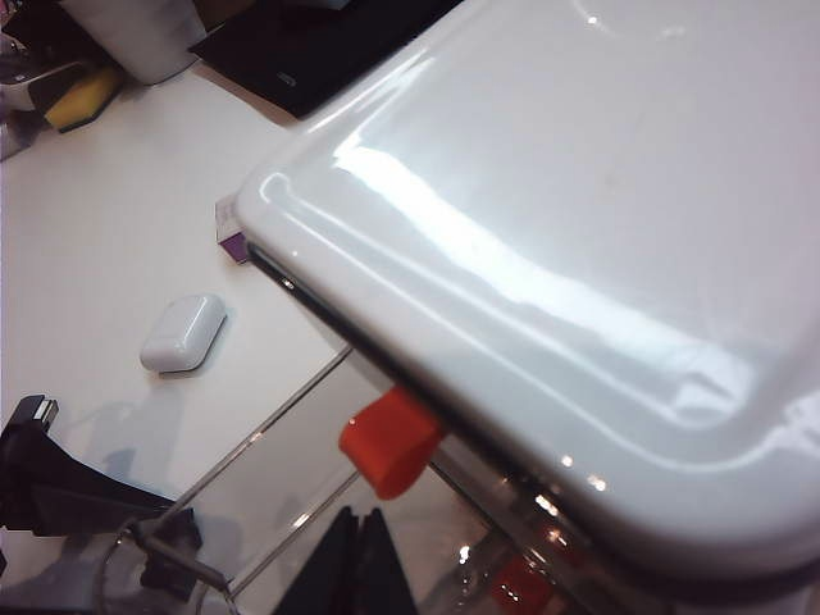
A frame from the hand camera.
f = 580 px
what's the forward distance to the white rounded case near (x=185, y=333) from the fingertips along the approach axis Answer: roughly 232 mm
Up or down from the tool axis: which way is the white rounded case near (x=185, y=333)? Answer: down
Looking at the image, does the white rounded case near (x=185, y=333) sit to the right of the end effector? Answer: no
